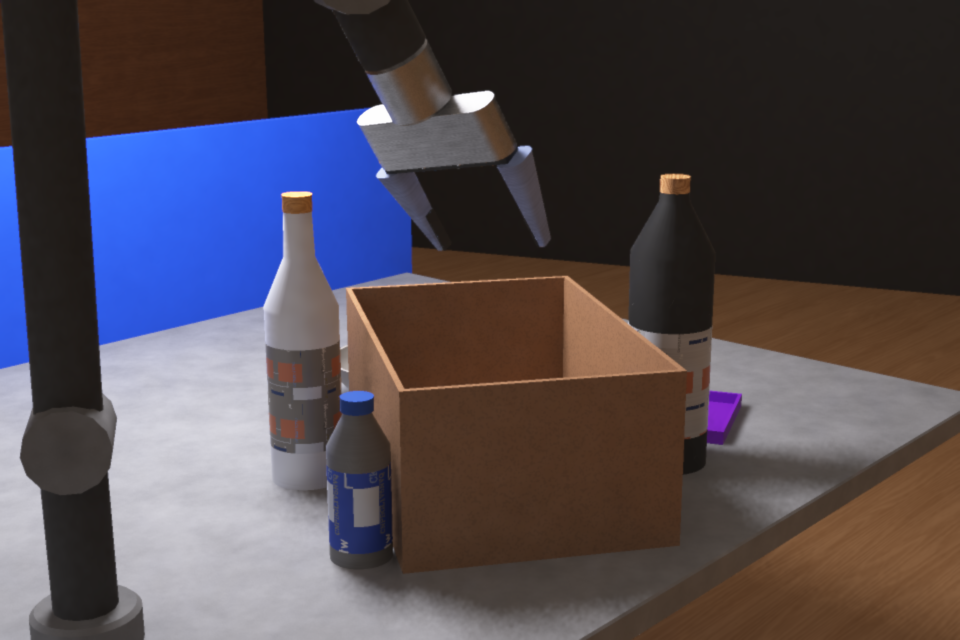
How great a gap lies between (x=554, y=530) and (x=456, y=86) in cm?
412.1

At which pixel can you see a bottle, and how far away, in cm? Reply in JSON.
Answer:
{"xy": [359, 486], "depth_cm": 113.2}

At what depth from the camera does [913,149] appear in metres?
4.50

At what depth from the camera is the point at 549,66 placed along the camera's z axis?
16.256 feet

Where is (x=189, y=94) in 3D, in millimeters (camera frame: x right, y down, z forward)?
(-1123, -872, 4993)

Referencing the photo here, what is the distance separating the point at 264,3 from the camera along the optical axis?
5.38 meters

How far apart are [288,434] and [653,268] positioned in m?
0.41

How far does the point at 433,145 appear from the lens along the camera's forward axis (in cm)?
94.8

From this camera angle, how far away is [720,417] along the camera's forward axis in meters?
1.53

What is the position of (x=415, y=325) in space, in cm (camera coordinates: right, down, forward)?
(-7.4, 0.6, 148.1)

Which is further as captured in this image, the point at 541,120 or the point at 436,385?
the point at 541,120

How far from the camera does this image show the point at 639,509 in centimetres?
117.9

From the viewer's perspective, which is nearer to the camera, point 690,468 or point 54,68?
point 54,68

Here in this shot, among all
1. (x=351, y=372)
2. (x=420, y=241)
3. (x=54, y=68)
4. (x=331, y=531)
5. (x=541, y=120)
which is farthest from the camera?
(x=420, y=241)

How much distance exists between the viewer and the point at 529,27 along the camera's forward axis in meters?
4.95

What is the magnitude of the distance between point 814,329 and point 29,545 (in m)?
3.30

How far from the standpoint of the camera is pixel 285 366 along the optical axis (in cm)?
129.6

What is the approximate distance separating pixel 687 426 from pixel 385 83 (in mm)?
595
